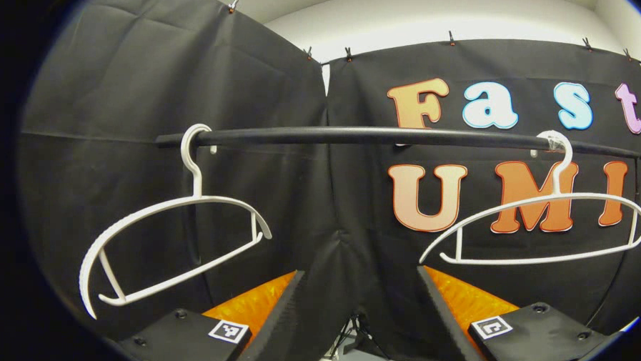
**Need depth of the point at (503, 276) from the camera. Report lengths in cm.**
63.5

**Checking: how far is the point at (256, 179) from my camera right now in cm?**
79.5

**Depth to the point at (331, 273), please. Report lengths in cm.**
103.9

